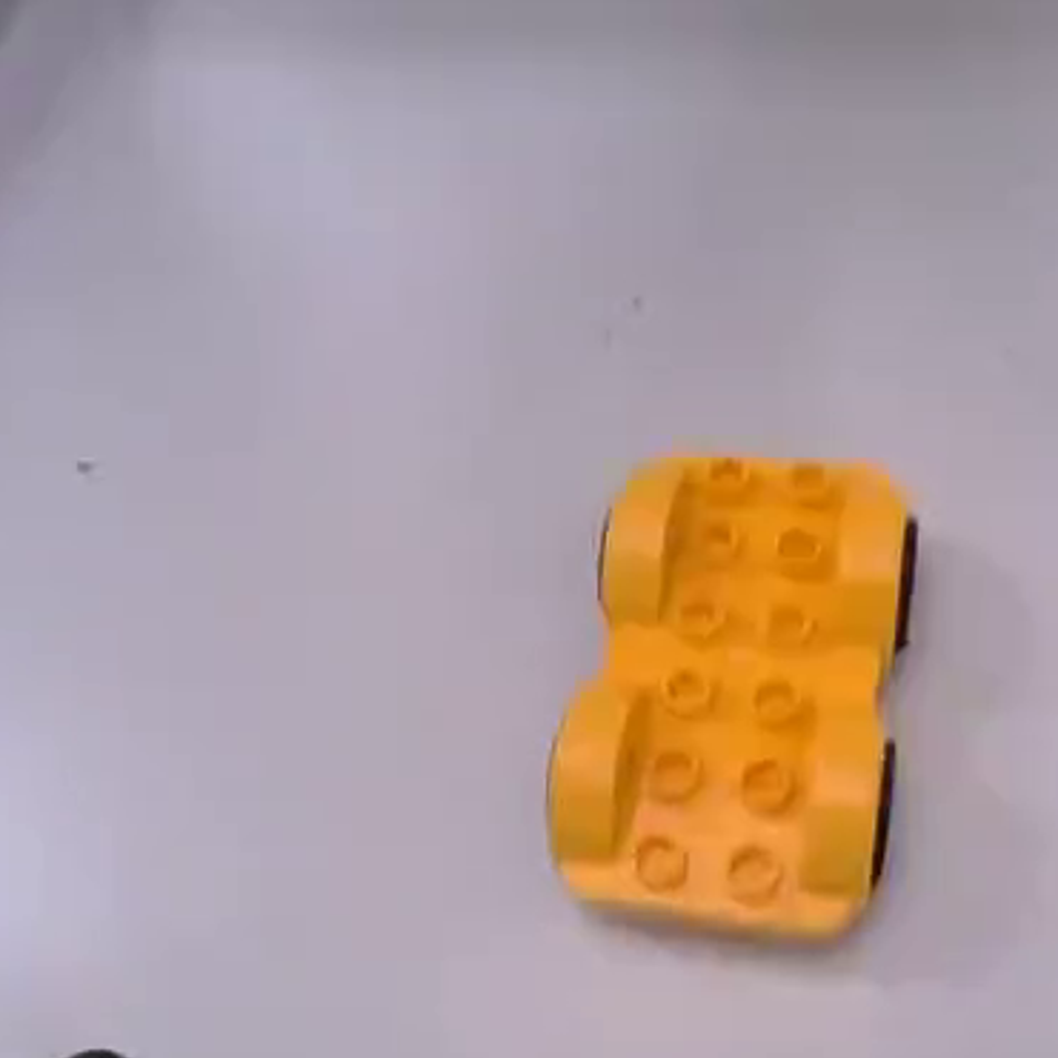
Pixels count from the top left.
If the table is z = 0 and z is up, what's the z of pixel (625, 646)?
It's 0.9in up.
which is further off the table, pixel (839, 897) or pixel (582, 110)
It's pixel (839, 897).
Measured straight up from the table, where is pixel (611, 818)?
It's 1.1in up.
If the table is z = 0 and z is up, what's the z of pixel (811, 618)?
Its height is 1.0in.
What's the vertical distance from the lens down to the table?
It's 8.2in up.
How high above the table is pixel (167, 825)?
Its height is 0.0in.
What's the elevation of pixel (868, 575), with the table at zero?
Its height is 1.1in.
